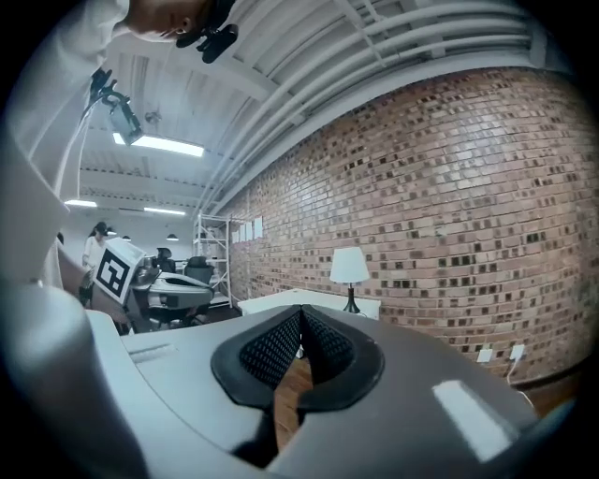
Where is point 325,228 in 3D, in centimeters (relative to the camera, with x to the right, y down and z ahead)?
(20.6, -6.5, 117.9)

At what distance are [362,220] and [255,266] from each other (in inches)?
61.26

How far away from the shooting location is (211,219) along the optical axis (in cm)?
254.9

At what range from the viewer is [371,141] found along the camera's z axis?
918mm

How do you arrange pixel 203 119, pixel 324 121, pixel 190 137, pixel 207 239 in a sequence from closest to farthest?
pixel 324 121
pixel 203 119
pixel 190 137
pixel 207 239

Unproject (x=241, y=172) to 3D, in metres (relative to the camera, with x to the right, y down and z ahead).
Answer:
(-1.173, -1.251, 2.504)

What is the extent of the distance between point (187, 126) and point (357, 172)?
2.482m

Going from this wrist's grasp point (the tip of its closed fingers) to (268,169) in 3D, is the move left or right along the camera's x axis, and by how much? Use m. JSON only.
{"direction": "left", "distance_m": 0.465}

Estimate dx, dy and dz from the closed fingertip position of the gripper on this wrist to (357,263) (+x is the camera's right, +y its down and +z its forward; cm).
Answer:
(29.8, 8.5, 57.7)

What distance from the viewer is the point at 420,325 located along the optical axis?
62.5 centimetres

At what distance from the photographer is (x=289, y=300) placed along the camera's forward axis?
3.249 ft

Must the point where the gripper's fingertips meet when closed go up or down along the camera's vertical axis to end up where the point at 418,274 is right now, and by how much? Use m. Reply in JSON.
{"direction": "down", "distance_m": 0.176}

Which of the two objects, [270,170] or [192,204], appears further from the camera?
[192,204]

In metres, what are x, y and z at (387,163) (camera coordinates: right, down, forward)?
(0.609, -0.519, 0.843)

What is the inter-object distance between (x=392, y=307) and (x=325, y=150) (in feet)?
4.653

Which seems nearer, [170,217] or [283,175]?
[283,175]

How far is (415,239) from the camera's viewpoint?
71.7cm

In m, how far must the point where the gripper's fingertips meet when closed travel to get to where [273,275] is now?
1.618

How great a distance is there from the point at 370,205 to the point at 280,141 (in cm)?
157.4

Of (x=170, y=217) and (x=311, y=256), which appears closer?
(x=311, y=256)

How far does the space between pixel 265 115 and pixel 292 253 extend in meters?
1.864

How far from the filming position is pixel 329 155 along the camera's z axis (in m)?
1.179

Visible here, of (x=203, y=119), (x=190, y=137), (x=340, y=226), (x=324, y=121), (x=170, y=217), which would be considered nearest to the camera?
(x=340, y=226)

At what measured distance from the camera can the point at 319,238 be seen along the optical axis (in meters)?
1.216

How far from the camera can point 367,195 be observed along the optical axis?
3.094 ft

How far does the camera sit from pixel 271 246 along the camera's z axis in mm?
1695

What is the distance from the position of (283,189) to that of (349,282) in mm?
1311
